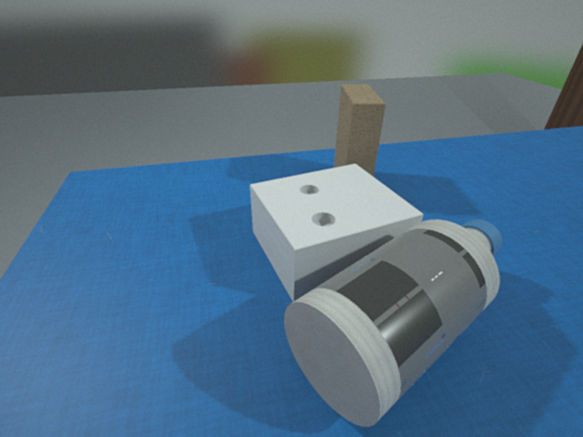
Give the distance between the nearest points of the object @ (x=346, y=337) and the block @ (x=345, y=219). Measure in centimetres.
0.5 cm
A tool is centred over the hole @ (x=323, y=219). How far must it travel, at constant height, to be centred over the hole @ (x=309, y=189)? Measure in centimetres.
4.4 cm
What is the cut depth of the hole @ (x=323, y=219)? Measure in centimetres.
0.8 cm
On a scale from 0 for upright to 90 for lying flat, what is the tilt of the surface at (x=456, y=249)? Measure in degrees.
72°
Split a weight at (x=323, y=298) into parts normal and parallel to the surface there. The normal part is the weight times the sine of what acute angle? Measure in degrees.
67°
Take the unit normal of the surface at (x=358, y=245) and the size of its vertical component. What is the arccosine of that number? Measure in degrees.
90°
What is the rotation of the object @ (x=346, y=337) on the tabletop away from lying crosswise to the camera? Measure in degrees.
39°
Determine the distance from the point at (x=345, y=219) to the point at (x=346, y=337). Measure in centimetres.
11.2 cm
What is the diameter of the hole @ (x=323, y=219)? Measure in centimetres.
1.8 cm
